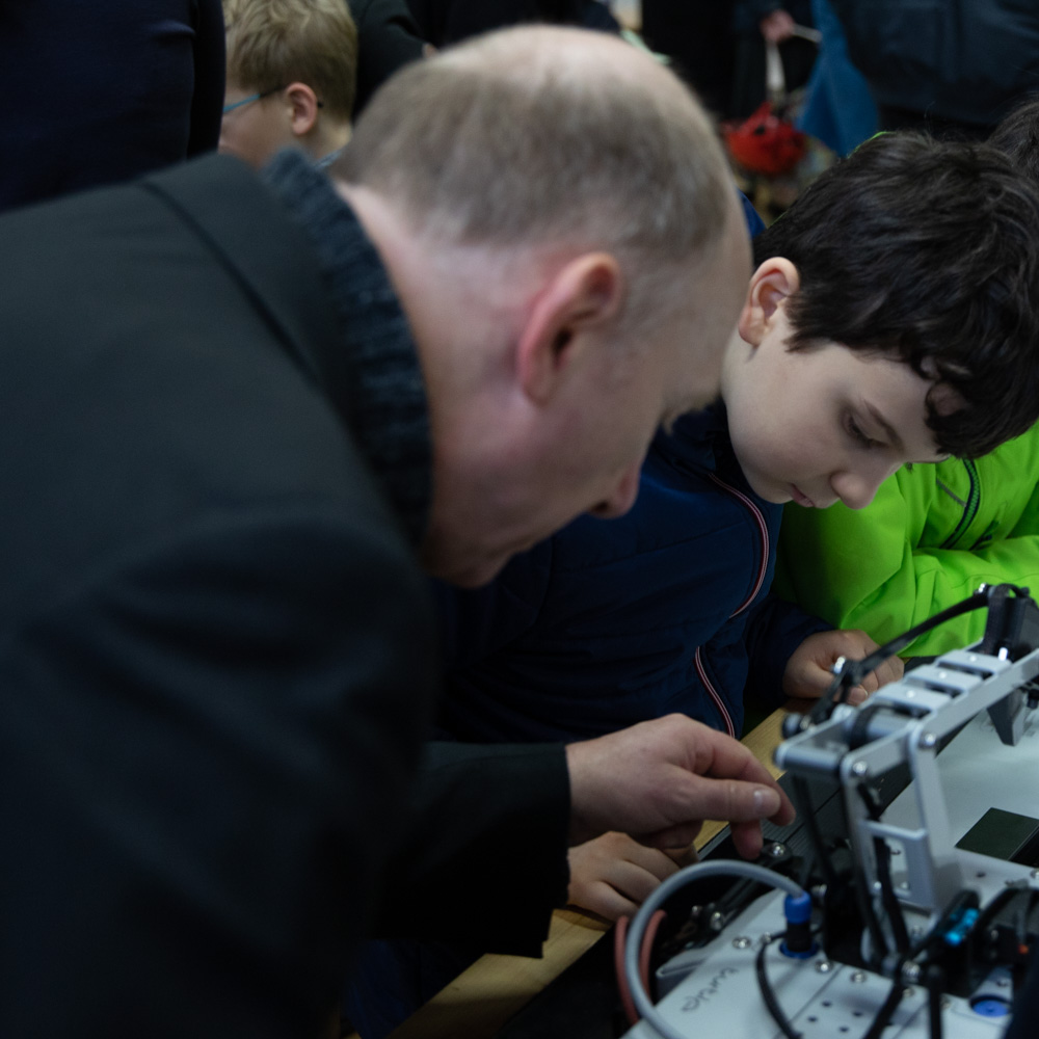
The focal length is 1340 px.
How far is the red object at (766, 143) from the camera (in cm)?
459.4
